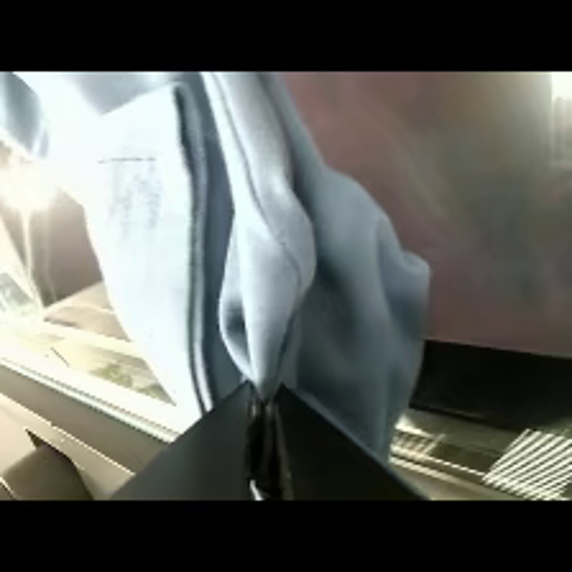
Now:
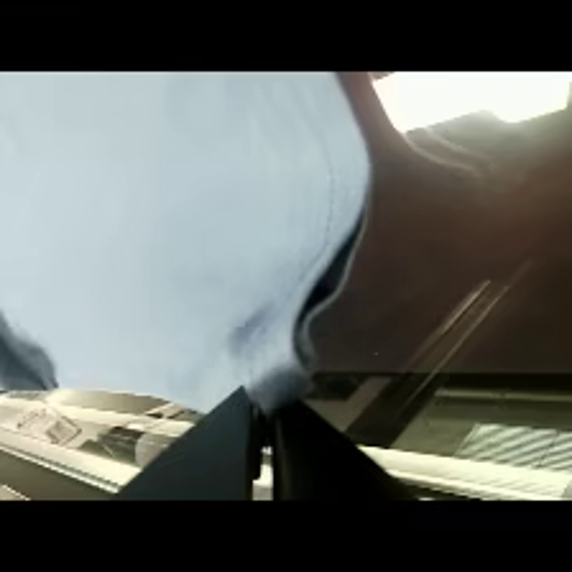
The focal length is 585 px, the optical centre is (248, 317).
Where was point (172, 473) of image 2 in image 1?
on the gripper
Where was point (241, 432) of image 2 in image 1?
on the gripper
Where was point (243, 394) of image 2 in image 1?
on the gripper
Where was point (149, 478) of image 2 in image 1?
on the gripper
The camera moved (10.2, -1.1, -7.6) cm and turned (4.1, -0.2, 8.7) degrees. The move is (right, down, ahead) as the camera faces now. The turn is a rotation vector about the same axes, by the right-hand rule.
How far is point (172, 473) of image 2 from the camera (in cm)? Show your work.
Match in image 1: it moves with the camera, so can't triangulate
Estimated depth ≈ 10.8 cm
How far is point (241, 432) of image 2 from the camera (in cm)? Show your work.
Match in image 1: it moves with the camera, so can't triangulate
Estimated depth ≈ 12.9 cm
